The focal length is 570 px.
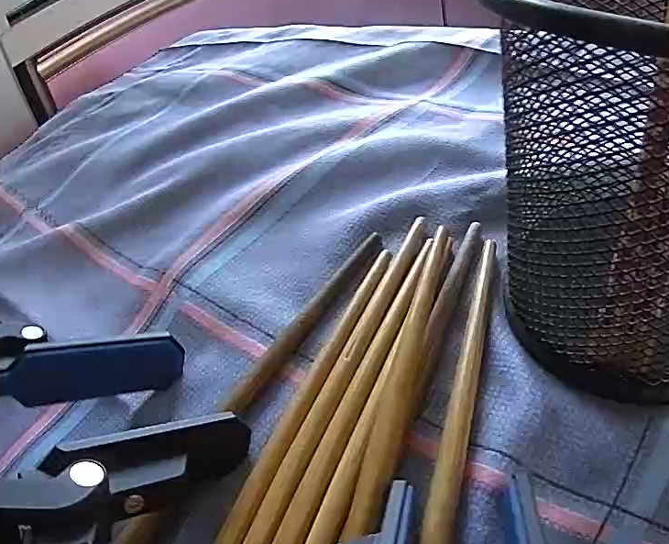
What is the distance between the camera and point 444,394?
0.144 meters

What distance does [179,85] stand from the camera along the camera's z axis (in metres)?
0.368

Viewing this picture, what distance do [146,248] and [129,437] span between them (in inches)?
4.80

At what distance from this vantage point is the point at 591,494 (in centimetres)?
11.1

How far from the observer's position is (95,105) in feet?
1.280

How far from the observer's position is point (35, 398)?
0.144 m

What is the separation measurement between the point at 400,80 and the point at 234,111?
0.304ft

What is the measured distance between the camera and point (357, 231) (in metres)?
0.203

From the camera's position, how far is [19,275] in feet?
0.807

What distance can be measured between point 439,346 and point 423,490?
0.146 feet

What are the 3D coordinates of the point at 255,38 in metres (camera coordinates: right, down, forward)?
(-0.067, -0.180, 0.408)

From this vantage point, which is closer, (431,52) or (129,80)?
(431,52)

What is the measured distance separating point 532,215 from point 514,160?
1.4cm

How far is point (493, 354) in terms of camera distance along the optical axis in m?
0.149

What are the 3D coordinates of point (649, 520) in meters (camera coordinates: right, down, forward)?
(0.068, 0.054, 0.101)

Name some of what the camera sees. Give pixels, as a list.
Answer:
- mesh cup (663, 184)

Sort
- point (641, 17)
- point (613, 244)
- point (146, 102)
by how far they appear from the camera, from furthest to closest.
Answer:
1. point (146, 102)
2. point (641, 17)
3. point (613, 244)

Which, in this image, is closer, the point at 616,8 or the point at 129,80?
the point at 616,8
